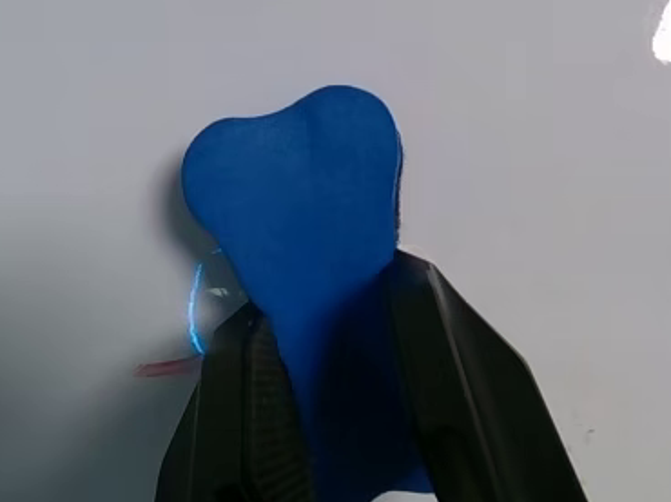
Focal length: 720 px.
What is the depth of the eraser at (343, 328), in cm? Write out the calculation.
Physical span ≈ 7.3 cm
Edges: (274, 112), (395, 488)
Span in pixels = √((395 - 274)² + (488 - 112)²) = 395 px
Distance from the camera = focal length · physical span / span in pixels = 720 · 7.3 / 395 = 13.3 cm
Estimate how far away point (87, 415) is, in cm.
16.6
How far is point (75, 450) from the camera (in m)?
0.17
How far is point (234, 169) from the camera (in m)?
0.13
